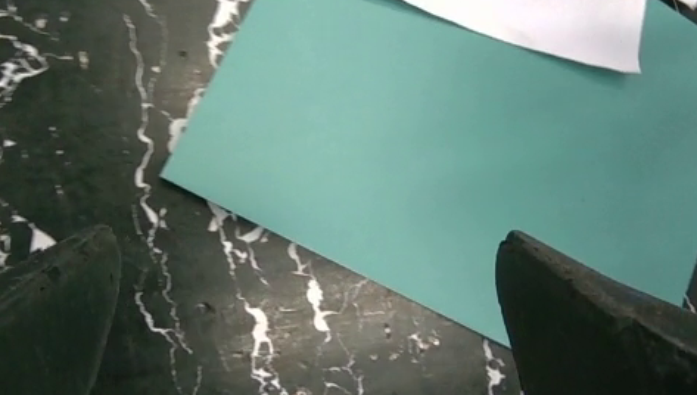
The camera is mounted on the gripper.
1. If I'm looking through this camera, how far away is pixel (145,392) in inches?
Approximately 13.0in
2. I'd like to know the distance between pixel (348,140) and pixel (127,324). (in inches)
Approximately 6.0in
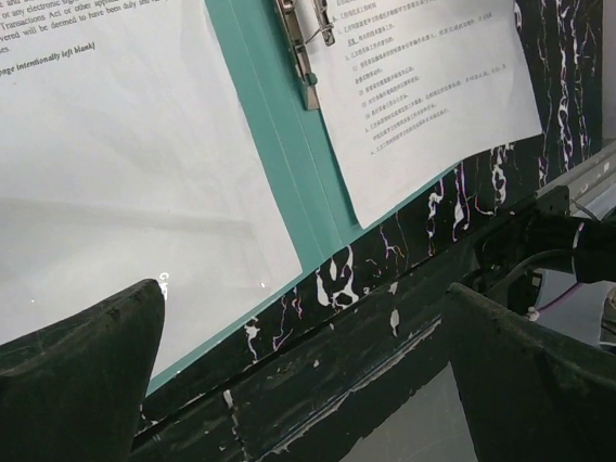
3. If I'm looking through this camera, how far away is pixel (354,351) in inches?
Approximately 15.2in
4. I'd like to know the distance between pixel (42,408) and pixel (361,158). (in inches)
Approximately 11.7in
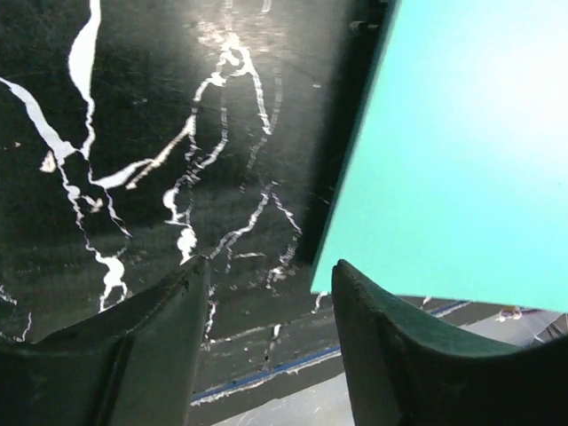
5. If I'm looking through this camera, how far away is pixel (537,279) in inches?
Approximately 9.2in
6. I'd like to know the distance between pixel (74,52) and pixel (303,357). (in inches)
Approximately 10.8in
